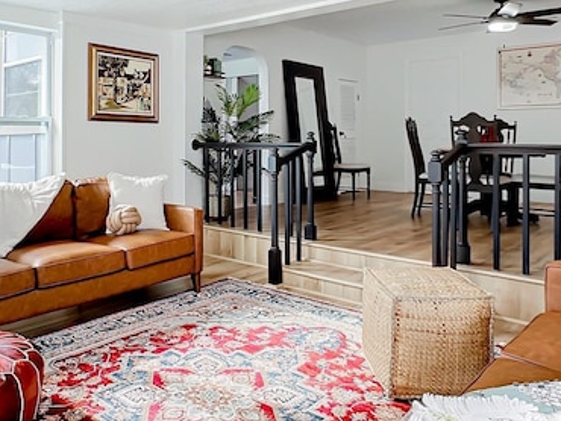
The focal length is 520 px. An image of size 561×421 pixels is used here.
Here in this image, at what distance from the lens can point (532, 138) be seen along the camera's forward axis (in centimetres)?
727

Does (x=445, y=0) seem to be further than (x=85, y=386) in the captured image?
Yes

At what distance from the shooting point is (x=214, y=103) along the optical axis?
21.5 feet

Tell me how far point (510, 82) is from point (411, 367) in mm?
6085

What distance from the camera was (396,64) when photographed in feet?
26.9

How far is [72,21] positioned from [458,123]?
154 inches

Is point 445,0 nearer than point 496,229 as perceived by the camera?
No

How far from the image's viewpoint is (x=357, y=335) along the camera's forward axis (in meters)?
3.16

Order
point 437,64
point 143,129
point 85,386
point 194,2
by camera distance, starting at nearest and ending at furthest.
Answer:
point 85,386 < point 194,2 < point 143,129 < point 437,64

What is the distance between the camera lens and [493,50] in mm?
7370

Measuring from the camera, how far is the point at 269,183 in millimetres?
6918

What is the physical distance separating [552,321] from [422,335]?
503 millimetres

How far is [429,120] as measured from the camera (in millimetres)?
8075

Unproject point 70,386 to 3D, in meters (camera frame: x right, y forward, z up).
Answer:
(-0.98, 2.42, -0.81)

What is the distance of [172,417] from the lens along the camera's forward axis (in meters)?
2.23

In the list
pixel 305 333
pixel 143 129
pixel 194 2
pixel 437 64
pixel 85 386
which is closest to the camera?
pixel 85 386

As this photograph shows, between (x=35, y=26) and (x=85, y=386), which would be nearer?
(x=85, y=386)

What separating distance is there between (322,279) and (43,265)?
2013 millimetres

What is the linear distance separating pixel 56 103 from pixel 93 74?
440 millimetres

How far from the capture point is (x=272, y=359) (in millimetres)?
2799

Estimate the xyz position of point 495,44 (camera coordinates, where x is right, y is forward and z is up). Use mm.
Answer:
(2984, 7343, 2344)

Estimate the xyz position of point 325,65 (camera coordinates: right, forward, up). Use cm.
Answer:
(64, 745, 212)

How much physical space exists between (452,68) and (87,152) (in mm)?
5534
